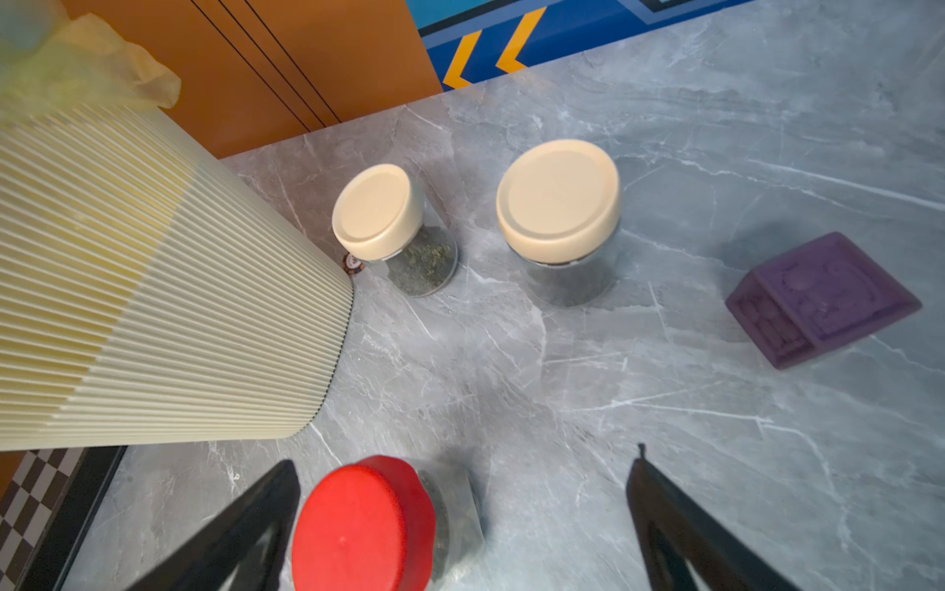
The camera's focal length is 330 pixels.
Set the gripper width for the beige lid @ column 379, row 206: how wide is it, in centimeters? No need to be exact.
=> 8
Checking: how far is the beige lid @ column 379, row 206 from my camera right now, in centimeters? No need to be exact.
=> 28
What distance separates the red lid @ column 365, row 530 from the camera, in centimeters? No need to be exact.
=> 16
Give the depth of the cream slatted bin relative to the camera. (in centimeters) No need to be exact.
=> 22
